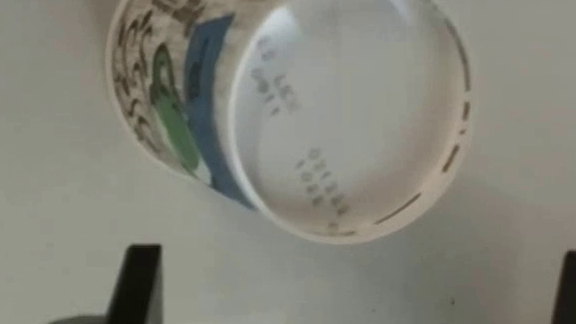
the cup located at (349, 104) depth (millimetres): 158
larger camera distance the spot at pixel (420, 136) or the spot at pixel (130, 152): spot at pixel (130, 152)
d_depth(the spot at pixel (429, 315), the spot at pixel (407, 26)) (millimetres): 166
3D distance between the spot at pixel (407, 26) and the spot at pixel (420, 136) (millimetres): 24
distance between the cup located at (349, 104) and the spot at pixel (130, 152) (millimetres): 129
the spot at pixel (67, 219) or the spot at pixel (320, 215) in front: spot at pixel (320, 215)
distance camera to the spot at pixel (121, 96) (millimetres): 244
